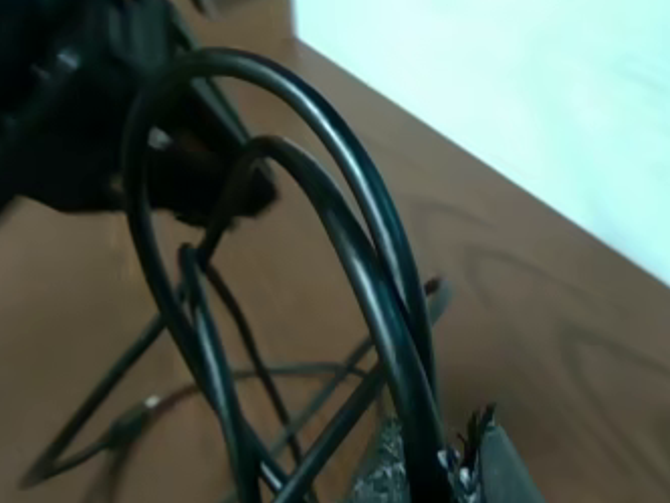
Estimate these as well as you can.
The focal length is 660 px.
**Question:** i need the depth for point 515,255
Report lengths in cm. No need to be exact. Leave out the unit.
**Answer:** 51

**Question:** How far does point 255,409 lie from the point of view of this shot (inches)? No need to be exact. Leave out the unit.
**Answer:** 16

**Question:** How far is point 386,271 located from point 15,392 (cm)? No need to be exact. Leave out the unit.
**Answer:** 41

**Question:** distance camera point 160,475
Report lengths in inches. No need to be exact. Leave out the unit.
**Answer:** 15

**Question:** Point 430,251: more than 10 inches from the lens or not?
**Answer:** yes

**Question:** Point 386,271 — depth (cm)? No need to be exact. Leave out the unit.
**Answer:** 9

